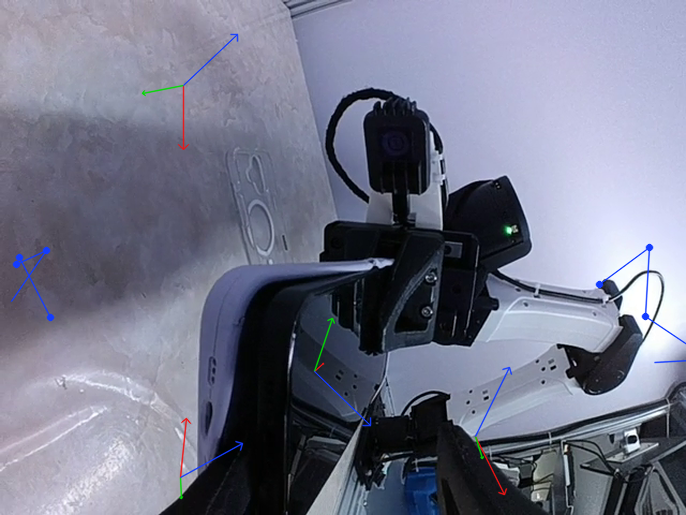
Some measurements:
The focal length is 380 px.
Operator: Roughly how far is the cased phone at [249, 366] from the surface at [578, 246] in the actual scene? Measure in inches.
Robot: Roughly 28.8 in in a straight line.
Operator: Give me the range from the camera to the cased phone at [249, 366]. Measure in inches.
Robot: Close to 3.3 in.
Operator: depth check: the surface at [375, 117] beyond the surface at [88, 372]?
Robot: yes
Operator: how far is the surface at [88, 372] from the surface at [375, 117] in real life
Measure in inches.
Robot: ~7.7 in
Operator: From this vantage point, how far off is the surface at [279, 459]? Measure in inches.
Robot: Depth: 3.2 in.
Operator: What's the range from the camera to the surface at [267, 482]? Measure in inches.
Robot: 3.1 in or so.
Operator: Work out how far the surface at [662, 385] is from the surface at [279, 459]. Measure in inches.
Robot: Close to 38.7 in.
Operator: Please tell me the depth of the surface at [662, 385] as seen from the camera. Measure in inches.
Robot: 25.0 in, roughly.
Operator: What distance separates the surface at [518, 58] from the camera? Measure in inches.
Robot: About 23.3 in.
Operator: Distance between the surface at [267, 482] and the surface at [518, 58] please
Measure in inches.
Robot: Roughly 29.7 in.
